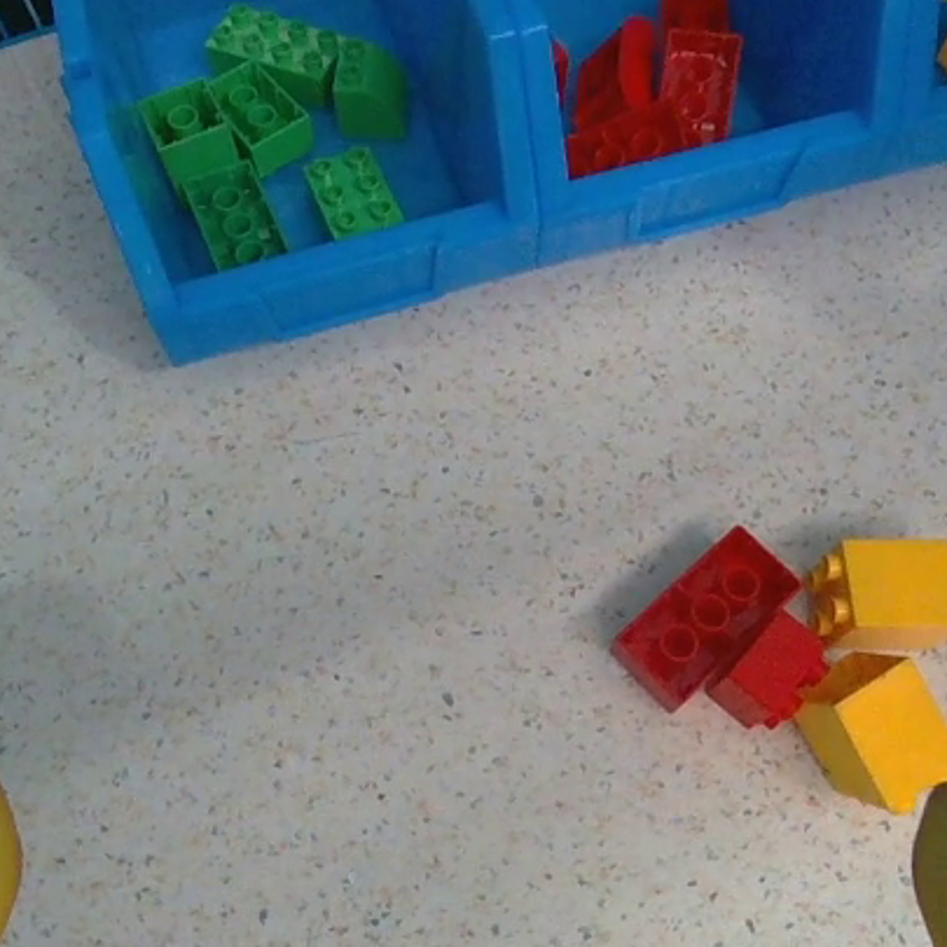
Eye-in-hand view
Looking at a see-through print of this image from the printed side, is the red lego at x=709, y=616 to the left or right of the green brick at x=349, y=188? Return JSON.
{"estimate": "right"}
To crop the red lego at x=709, y=616 out of this picture while leaving the green brick at x=349, y=188 in, which edge, left or right, should the crop come from? Return JSON.
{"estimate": "right"}
Suppose the image is mirrored top-to-bottom; is the green brick at x=349, y=188 then positioned higher in it than the red lego at x=709, y=616? Return JSON.
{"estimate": "no"}
